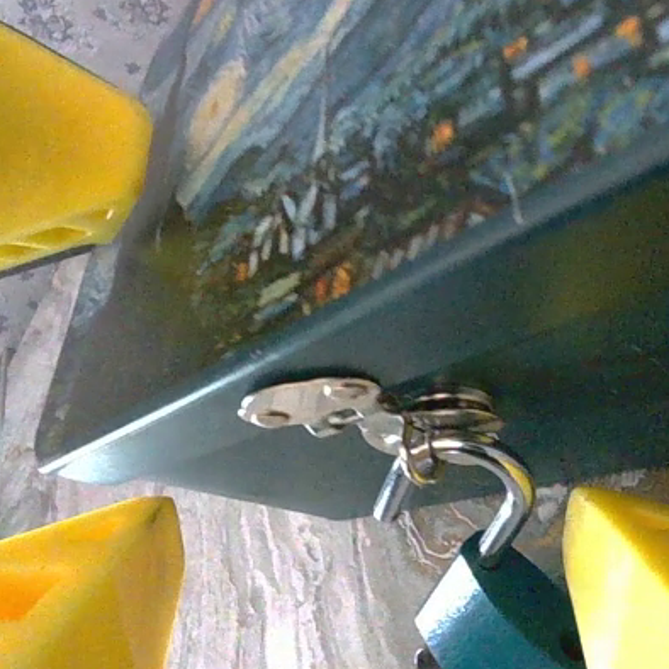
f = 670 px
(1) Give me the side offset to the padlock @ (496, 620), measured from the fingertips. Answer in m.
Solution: 0.019 right
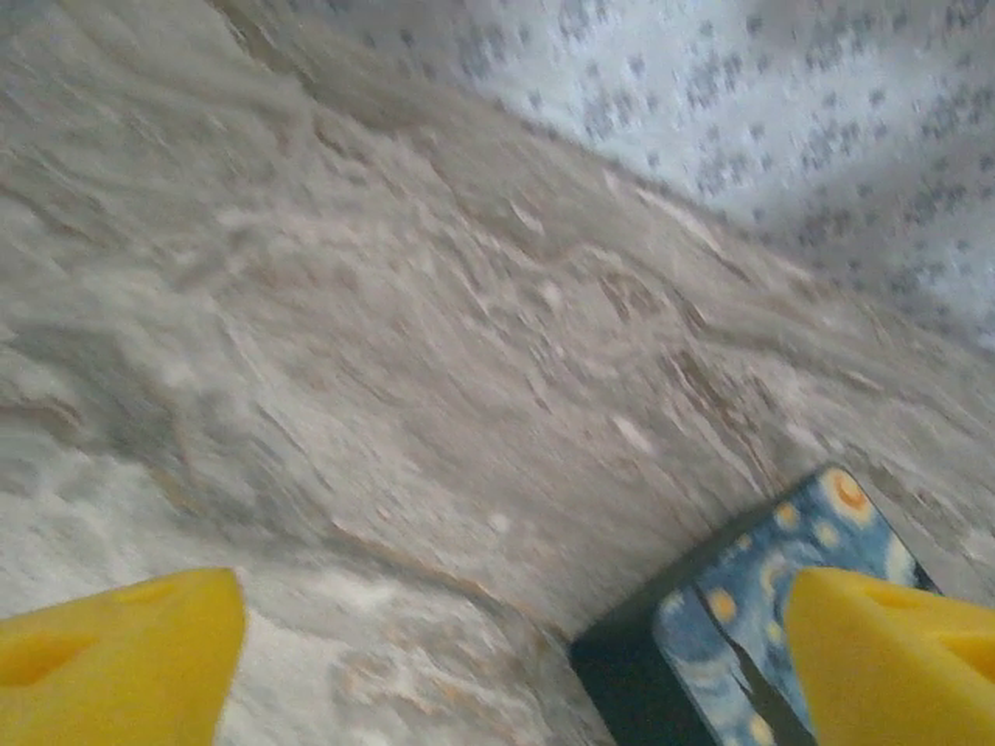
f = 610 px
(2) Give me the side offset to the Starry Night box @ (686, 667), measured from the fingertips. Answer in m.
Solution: 0.069 right
